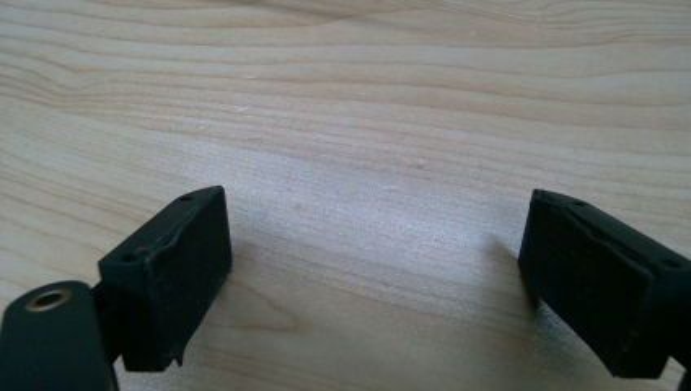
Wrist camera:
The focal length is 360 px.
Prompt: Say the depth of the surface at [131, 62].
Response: Maybe 5.3 inches.

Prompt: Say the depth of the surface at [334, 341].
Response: Maybe 3.6 inches.

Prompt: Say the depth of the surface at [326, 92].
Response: Maybe 5.1 inches.

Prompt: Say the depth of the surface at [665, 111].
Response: Maybe 4.9 inches.

